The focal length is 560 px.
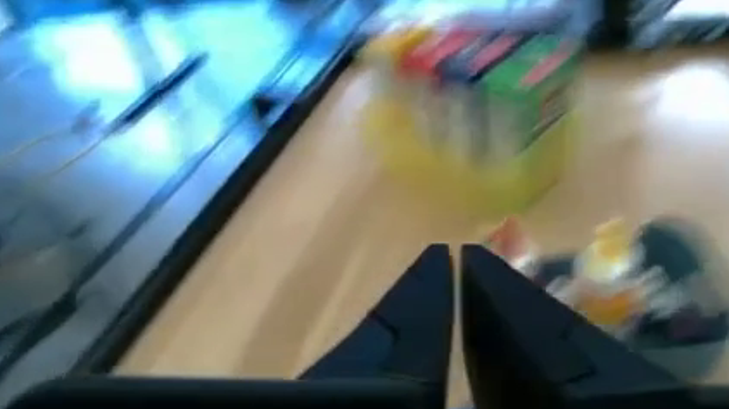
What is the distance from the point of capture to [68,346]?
1.727 metres

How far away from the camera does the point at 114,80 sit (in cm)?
337.7

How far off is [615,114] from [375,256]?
11.71 inches

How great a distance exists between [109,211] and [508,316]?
7.946 ft

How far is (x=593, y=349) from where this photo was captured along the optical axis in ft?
0.211

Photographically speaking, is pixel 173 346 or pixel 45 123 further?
pixel 45 123

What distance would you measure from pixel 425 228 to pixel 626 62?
0.349 metres

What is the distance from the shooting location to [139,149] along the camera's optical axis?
2641mm

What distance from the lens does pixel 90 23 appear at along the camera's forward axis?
4.216 m

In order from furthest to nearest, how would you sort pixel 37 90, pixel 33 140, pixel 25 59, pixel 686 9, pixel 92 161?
pixel 25 59 → pixel 37 90 → pixel 33 140 → pixel 92 161 → pixel 686 9

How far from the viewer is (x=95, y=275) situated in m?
1.788

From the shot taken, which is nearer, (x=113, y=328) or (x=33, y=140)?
(x=113, y=328)

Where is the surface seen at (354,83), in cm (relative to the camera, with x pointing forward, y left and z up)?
(75.2, 1.2, 16.4)

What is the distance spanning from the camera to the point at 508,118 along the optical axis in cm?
42.3

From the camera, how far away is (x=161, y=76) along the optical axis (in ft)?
10.706

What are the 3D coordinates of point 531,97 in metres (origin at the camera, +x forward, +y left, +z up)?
(0.415, -0.128, 0.082)

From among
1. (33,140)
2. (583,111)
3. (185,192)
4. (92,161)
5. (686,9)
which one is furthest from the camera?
(33,140)

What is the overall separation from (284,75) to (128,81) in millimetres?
1020

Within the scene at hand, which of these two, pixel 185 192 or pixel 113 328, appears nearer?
pixel 113 328

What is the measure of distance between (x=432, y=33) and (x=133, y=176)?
219.5 centimetres

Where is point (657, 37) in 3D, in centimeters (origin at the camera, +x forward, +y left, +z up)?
(64.2, -35.4, 20.2)

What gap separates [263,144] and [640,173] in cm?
39.8

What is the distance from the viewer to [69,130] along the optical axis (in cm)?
294.7
